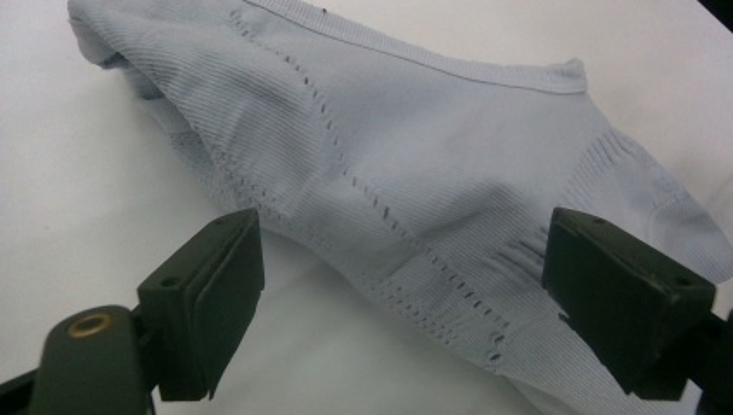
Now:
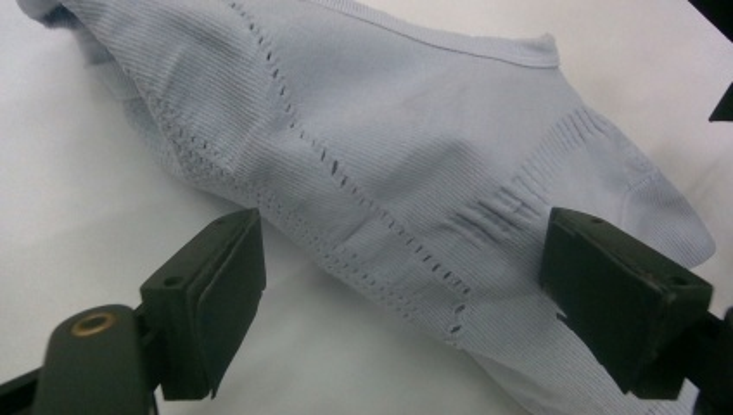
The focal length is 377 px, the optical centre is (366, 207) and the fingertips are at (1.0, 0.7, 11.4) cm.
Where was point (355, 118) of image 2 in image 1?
[401, 161]
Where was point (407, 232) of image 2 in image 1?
[449, 269]
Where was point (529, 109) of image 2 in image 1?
[562, 139]
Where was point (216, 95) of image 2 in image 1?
[274, 146]
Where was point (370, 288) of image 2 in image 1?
[413, 317]
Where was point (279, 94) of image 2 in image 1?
[333, 144]
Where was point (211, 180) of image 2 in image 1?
[268, 223]
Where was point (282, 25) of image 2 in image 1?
[333, 75]
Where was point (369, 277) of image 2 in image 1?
[412, 308]
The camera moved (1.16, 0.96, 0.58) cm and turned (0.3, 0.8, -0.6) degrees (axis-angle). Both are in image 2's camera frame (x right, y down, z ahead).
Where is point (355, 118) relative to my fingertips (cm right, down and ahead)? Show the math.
Match in image 1: (401, 161)
Lens distortion: small
Without the rotation = (401, 161) rotated by (-0.3, -0.8, 0.6) degrees = (396, 163)
Parallax in y = 163 - 118 = 45 px
Pixels from centre = 163 - 207 = -44 px
Depth = (focal length * move down - pixels from centre * move ahead) / parallax = (377 * 0.96 - (-44) * 0.58) / 45 = (361.92 - (-25.52)) / 45 = 387.44 / 45 = 8.6 cm
Right of the camera = (x - centre x) * depth / focal length = (355 - 366) * 8.6 / 377 = -0.3 cm
Down from the camera = (y - centre y) * depth / focal length = (118 - 207) * 8.6 / 377 = -2.0 cm
From the fingertips = (right, down, depth) - fingertips = (-0.3, -2.0, 8.6) - (1.0, 0.7, 11.4) = (-1.3, -2.7, -2.8) cm
Between the fingers? no
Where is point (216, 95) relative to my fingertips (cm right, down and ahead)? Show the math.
Match in image 1: (274, 146)
Lens distortion: small
Without the rotation = (274, 146) rotated by (-0.3, -0.8, 0.6) degrees = (269, 147)
Parallax in x = 269 - 216 = 53 px
Pixels from centre = 269 - 366 = -97 px
Depth = (focal length * move right - pixels from centre * move ahead) / parallax = (377 * 1.16 - (-97) * 0.58) / 53 = (437.32 - (-56.26)) / 53 = 493.58 / 53 = 9.3 cm
Right of the camera = (x - centre x) * depth / focal length = (216 - 366) * 9.3 / 377 = -3.7 cm
Down from the camera = (y - centre y) * depth / focal length = (95 - 207) * 9.3 / 377 = -2.8 cm
From the fingertips = (right, down, depth) - fingertips = (-3.7, -2.8, 9.3) - (1.0, 0.7, 11.4) = (-4.7, -3.5, -2.1) cm
Between the fingers? no
